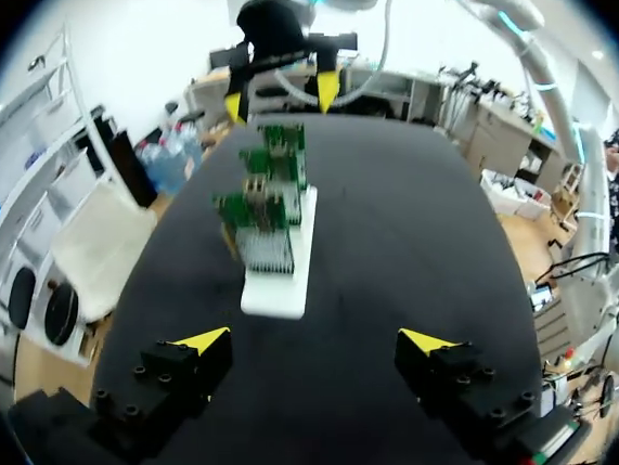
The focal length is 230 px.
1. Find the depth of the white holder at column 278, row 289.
0.276 meters
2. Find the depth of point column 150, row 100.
1.621 meters
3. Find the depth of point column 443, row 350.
0.068 meters
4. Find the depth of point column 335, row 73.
0.190 meters
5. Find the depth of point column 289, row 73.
1.891 meters
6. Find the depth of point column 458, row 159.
0.507 meters
